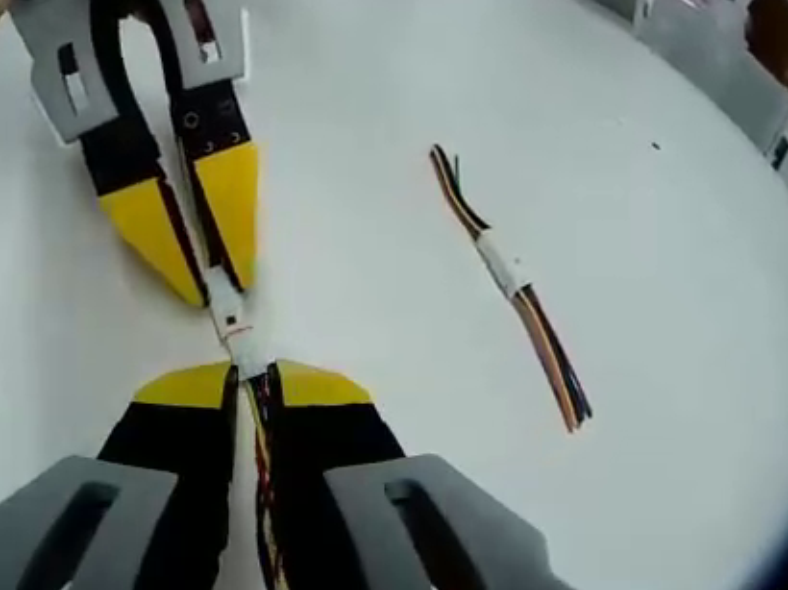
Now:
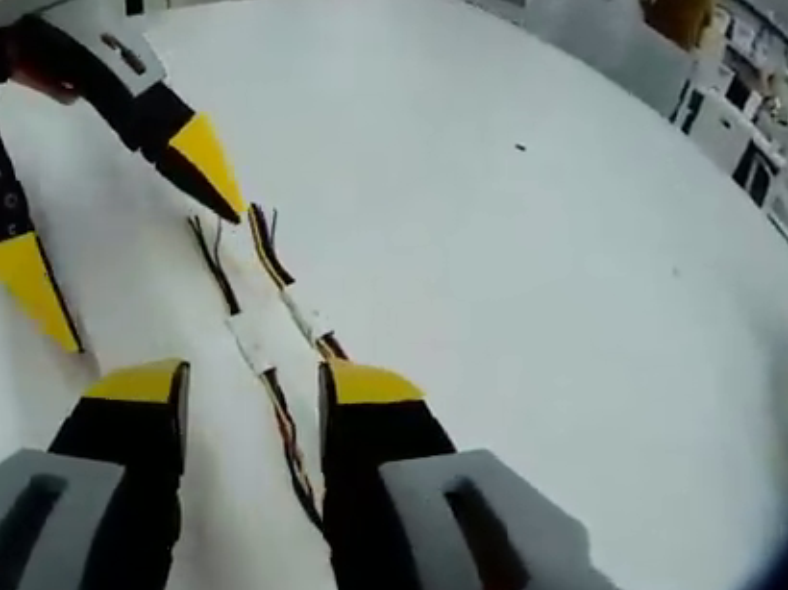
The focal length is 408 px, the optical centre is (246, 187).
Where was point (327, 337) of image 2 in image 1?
[527, 288]
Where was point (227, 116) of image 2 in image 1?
[390, 62]
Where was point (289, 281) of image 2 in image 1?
[483, 226]
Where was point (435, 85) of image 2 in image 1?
[574, 73]
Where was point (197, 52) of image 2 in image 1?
[344, 3]
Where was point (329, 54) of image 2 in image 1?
[475, 26]
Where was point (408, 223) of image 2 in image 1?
[575, 192]
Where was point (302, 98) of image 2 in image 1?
[460, 60]
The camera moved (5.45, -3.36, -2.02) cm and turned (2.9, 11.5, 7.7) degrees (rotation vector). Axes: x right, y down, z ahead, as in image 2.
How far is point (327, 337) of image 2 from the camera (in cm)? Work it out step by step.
Same point in image 1: (527, 288)
Lens distortion: too large to triangulate
Estimated depth ≈ 17.4 cm
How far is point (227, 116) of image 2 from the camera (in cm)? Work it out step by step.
Same point in image 1: (390, 62)
Lens distortion: too large to triangulate
Estimated depth ≈ 33.5 cm
